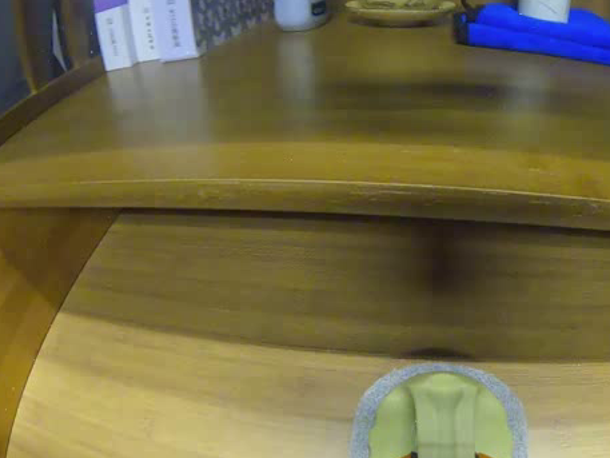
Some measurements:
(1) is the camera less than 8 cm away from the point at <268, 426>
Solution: no
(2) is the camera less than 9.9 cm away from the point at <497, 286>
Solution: no
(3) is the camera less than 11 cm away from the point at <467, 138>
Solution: no
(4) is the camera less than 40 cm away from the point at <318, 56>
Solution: yes
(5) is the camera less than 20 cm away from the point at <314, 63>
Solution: no
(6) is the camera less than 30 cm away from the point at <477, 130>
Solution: yes
